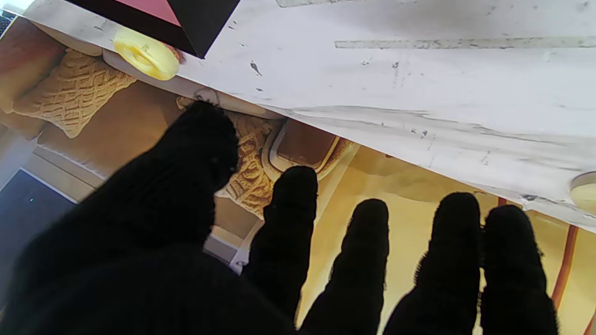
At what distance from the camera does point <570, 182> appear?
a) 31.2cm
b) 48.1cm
a) 31.2cm
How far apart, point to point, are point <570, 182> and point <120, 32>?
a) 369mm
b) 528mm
b) 528mm
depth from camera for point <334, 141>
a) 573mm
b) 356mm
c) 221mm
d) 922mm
a) 573mm
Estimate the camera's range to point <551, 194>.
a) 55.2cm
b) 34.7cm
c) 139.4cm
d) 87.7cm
b) 34.7cm
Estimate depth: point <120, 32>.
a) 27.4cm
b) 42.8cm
b) 42.8cm
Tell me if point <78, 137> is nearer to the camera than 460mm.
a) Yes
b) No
b) No
